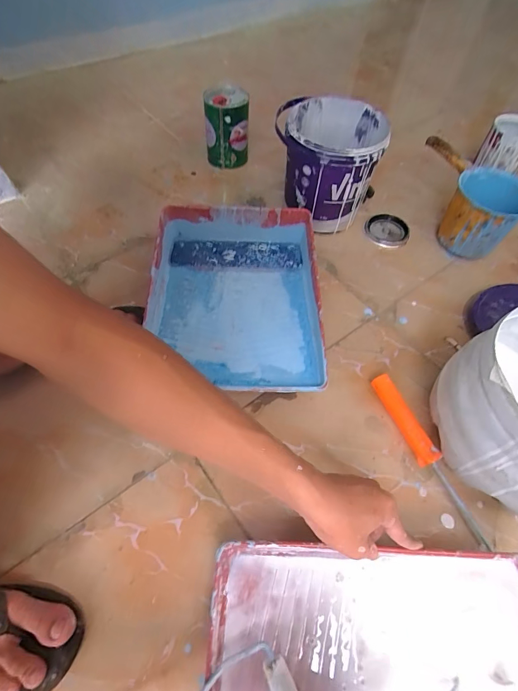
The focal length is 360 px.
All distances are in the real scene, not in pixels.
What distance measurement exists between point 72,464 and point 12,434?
0.102 meters

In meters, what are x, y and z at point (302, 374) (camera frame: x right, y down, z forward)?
(0.066, 0.045, 0.549)

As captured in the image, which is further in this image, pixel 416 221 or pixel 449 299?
pixel 416 221

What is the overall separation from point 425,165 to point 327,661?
1020mm

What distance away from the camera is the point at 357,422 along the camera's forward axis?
1.812 feet

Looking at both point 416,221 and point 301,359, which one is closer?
point 301,359

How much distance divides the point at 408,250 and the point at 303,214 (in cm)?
25.1

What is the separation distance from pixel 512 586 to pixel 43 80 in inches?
58.56

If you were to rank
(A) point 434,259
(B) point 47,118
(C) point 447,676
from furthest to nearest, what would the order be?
(B) point 47,118 → (A) point 434,259 → (C) point 447,676

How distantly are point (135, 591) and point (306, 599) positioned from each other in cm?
20.0

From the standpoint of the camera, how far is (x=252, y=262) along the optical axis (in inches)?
27.91

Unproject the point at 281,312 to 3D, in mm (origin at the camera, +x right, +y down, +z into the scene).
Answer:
(38, -56, 619)

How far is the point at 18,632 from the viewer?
374mm

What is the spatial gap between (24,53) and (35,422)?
1.136 meters

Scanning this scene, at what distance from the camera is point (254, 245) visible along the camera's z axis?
73.9 centimetres

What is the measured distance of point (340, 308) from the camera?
664mm

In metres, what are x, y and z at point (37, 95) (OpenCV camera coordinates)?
(-0.609, -0.689, 0.990)

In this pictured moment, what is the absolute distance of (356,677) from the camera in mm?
365

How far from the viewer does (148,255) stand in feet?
2.294

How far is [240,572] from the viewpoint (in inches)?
15.94

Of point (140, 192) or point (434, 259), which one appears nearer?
point (434, 259)

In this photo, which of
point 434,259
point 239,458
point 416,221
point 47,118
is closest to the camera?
point 239,458

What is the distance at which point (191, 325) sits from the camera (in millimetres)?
586
